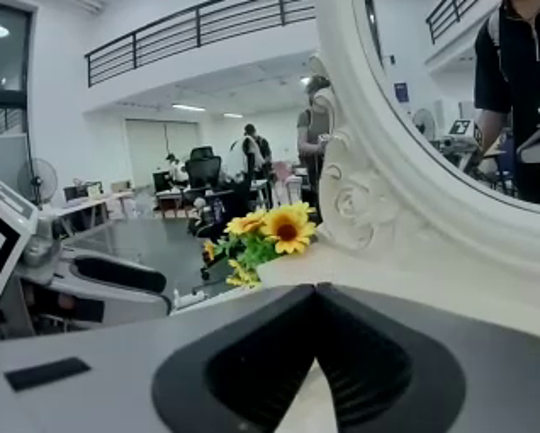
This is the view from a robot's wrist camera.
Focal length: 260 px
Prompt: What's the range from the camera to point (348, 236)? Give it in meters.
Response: 0.40m

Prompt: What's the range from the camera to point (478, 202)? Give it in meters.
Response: 0.20m

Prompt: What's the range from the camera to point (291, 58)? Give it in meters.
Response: 3.30m

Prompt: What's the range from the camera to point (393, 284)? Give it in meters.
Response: 0.30m

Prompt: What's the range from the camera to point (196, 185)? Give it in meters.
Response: 3.29m

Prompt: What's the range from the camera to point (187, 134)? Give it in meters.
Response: 5.69m

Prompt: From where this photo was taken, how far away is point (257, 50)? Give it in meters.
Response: 3.30m

